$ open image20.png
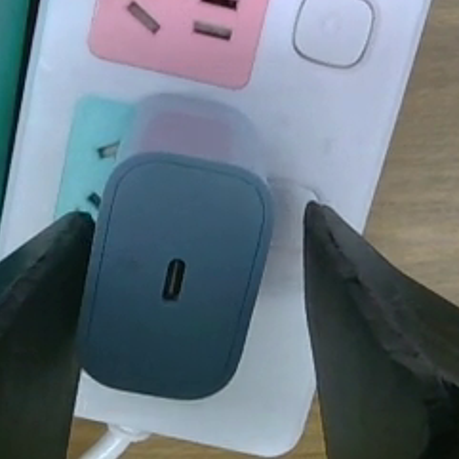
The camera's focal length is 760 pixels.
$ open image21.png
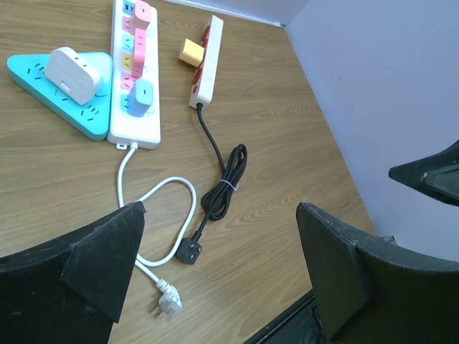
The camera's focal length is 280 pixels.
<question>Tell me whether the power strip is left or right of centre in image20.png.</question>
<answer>Right</answer>
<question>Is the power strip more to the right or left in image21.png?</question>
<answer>Left</answer>
